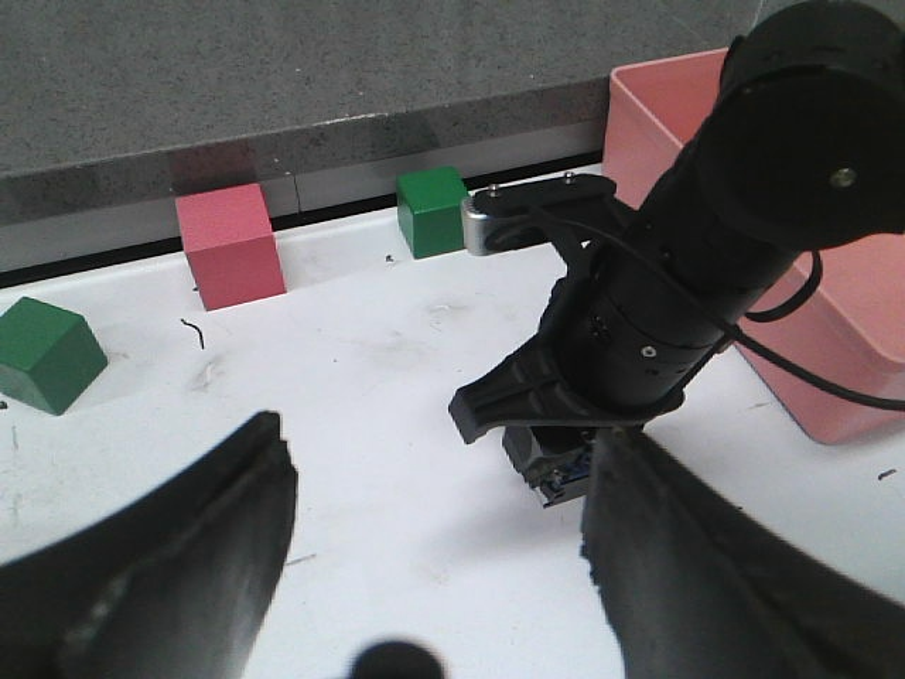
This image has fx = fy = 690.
### how big is the pink block at pixel (224, 225) lengthwise
Probably 0.081 meters.

